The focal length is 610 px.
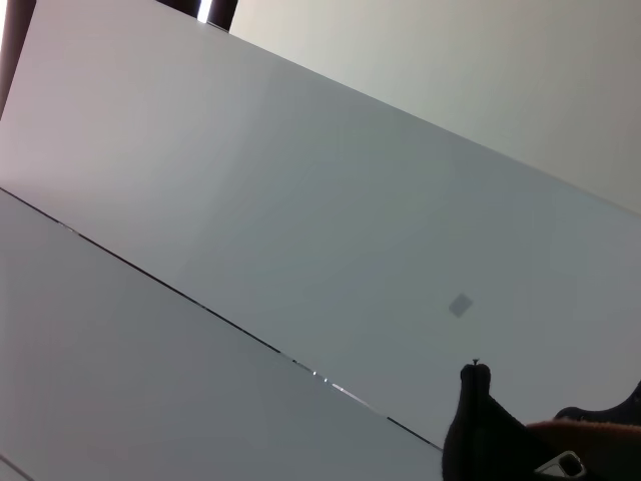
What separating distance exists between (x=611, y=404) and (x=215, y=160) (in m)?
0.64

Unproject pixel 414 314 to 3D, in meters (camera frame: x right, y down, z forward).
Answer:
(0.140, 0.098, 0.850)

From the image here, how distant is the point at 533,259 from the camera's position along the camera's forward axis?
789mm

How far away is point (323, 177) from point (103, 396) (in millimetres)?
406

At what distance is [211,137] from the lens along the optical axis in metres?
0.93

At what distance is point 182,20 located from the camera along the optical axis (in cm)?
91.7

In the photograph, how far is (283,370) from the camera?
0.90m

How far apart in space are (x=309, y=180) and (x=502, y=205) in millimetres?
267

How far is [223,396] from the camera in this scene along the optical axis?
0.80 meters

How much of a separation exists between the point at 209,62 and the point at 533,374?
2.075 feet

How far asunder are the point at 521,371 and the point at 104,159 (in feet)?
2.33

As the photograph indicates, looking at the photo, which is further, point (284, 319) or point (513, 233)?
point (284, 319)

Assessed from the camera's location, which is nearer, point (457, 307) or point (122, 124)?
point (457, 307)

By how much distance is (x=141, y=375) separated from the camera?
2.566 feet

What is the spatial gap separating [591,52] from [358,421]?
0.59m

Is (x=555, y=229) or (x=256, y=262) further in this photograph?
(x=256, y=262)

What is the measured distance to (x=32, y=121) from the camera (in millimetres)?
1038

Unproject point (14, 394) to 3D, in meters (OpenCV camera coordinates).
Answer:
(-0.332, 0.167, 0.683)

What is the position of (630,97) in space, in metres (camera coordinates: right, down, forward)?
(0.422, -0.195, 0.821)

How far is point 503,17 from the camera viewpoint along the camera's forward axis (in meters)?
0.88

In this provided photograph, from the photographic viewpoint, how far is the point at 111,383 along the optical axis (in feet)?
2.46
